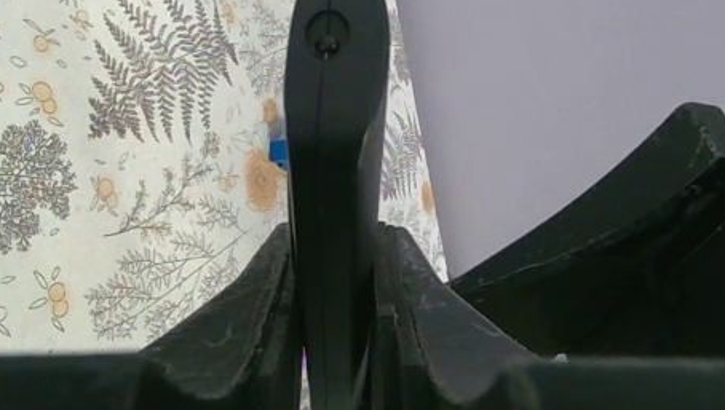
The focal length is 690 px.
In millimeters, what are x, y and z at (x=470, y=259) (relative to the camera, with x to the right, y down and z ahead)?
(138, 68, 887)

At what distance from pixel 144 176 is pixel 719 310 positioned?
0.993 feet

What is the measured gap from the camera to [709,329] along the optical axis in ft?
0.58

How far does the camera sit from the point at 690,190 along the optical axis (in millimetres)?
169

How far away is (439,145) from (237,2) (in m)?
0.42

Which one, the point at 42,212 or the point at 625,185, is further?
the point at 42,212

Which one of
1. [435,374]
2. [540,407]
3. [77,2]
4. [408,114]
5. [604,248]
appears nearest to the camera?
[540,407]

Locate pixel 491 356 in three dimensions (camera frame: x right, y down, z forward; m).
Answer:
(0.015, 0.017, 0.080)

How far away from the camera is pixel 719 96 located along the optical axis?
2.392 ft

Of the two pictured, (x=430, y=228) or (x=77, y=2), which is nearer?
(x=77, y=2)

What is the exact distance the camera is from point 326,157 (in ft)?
0.30

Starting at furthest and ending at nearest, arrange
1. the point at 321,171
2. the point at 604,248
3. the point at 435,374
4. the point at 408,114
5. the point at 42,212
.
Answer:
the point at 408,114
the point at 42,212
the point at 604,248
the point at 321,171
the point at 435,374

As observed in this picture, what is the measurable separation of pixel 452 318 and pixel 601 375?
0.195ft

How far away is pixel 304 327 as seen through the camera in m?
0.11

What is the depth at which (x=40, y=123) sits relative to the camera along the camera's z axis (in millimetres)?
322

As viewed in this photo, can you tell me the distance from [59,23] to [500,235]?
2.079 feet

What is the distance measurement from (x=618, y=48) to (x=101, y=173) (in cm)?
59.8

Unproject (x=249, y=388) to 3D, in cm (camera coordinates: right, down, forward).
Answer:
(-1.1, 1.8, 6.7)

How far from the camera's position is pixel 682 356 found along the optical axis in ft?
0.60

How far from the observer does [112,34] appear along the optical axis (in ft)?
1.21

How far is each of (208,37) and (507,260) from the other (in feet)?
1.05

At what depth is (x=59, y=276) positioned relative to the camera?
327 millimetres

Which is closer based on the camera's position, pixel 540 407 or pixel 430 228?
pixel 540 407
